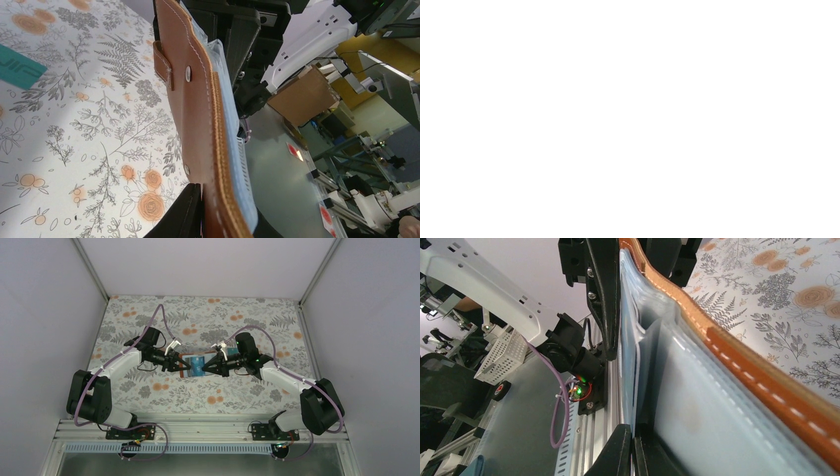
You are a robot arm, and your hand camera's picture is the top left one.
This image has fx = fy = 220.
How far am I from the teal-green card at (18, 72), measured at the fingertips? 31.6 centimeters
